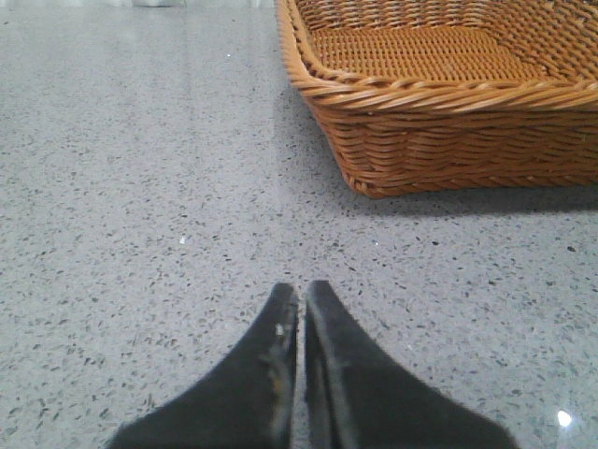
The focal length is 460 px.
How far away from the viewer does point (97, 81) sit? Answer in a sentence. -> Point (97, 81) is at a depth of 36.8 cm.
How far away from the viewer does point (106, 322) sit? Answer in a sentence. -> Point (106, 322) is at a depth of 17.0 cm.
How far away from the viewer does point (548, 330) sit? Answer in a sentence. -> Point (548, 330) is at a depth of 16.8 cm.
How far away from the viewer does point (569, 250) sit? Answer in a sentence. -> Point (569, 250) is at a depth of 20.4 cm.
